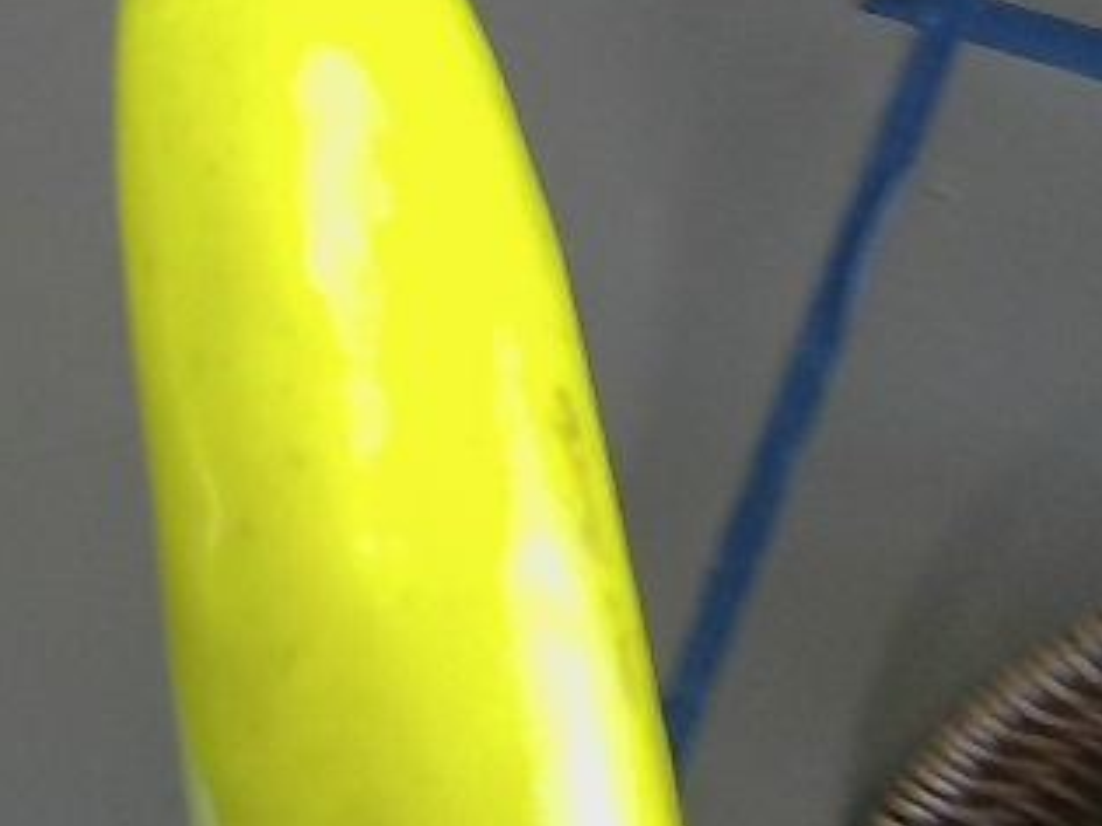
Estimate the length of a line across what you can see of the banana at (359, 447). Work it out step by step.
Real span: about 3.4 cm
Opposite edges: (153, 483), (591, 408)
Span in the image = sqrt((591 - 153)^2 + (483 - 408)^2) = 444 px
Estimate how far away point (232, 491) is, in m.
0.12
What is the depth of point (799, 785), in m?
0.37
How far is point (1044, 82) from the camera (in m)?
0.34
